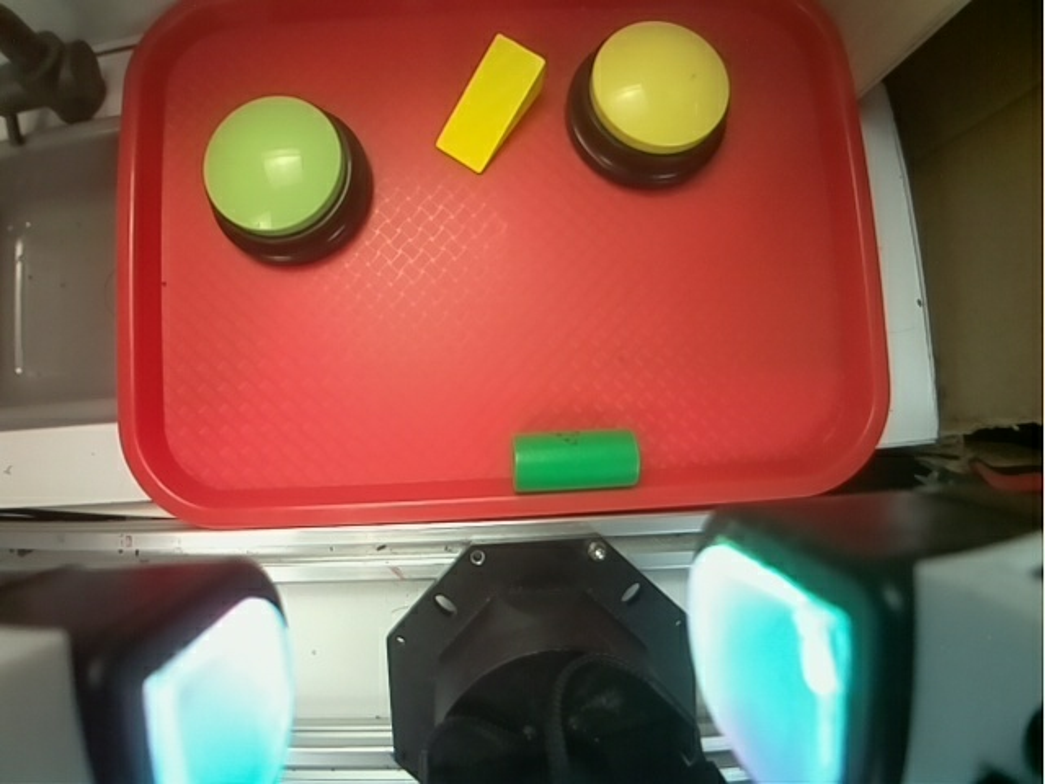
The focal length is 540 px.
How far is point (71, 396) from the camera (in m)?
0.292
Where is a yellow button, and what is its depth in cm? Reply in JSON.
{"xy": [658, 87], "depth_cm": 25.6}
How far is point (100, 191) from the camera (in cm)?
29.7
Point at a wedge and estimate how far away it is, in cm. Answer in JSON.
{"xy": [492, 103], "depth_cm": 27.9}
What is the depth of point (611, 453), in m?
0.271
